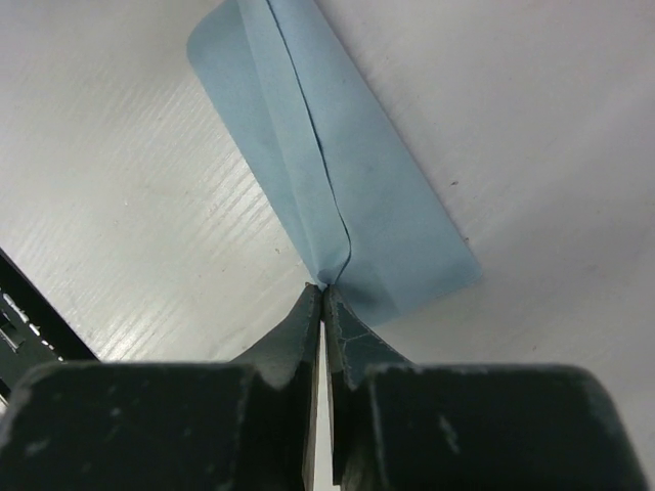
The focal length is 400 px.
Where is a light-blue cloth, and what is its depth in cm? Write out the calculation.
Pixel: (372, 232)
Opposite edges: (266, 192), (387, 118)
Size in pixels = sqrt((387 - 266)^2 + (192 - 118)^2) = 142 px
Physical size: about 5.3 cm
Depth = focal length * physical size / size in pixels = 400 * 5.3 / 142 = 14.9 cm
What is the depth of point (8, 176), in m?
0.19
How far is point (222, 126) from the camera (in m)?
0.16
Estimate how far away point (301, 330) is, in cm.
9.7
